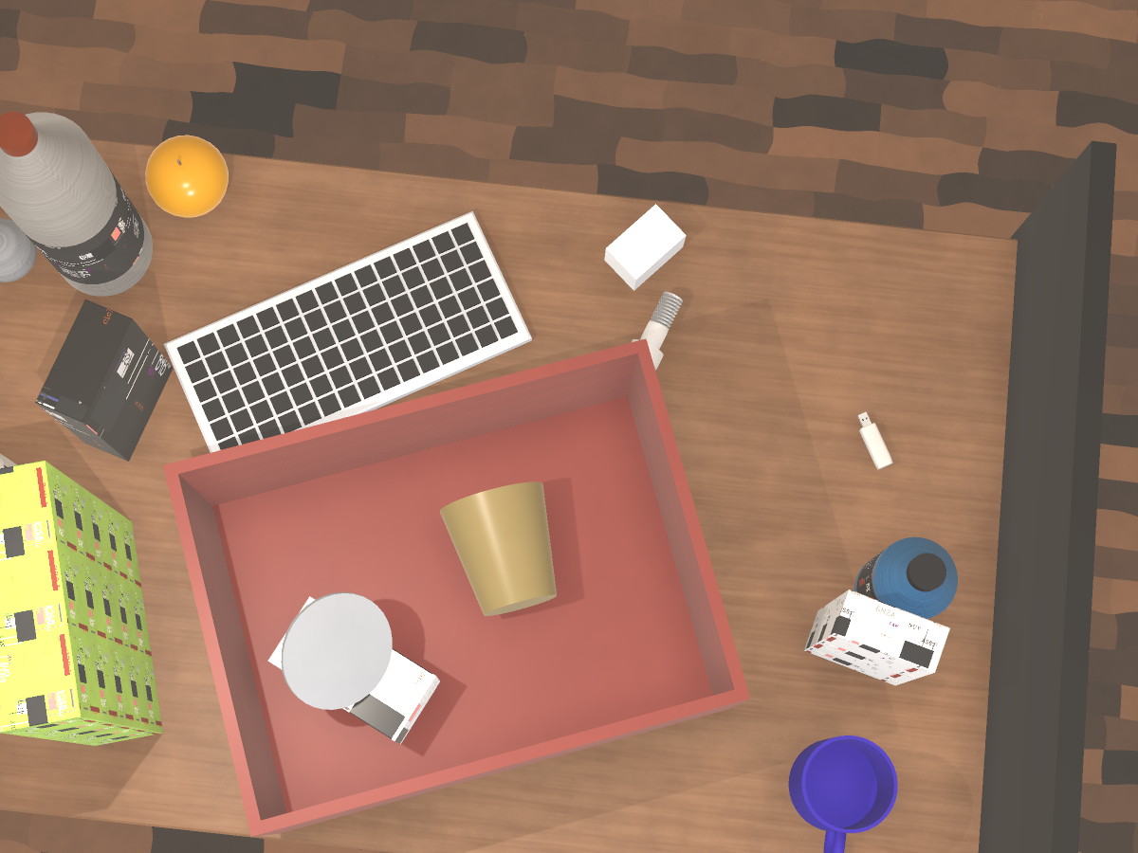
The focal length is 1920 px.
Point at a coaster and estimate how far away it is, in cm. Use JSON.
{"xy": [336, 650], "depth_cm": 155.6}
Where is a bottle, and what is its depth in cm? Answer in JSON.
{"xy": [71, 204], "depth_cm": 149.9}
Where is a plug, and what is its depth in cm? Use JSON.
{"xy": [874, 442], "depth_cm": 170.1}
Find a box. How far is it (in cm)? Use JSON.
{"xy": [876, 639], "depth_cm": 150.9}
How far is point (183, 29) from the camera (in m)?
2.574
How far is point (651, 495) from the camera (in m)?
1.697
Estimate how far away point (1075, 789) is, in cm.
142.5
